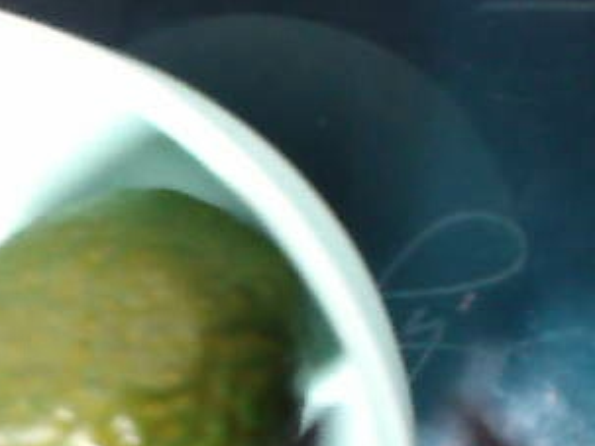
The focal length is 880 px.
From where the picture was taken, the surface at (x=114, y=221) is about 11.2 cm away.
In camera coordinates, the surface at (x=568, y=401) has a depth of 13.9 cm.
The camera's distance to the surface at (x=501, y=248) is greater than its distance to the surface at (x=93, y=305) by 3.4 cm.
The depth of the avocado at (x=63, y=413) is 9.7 cm.
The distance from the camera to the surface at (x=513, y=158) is 13.4 cm.
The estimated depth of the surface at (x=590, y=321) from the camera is 13.6 cm.
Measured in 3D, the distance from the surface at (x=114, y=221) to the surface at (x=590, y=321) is 7.4 cm.
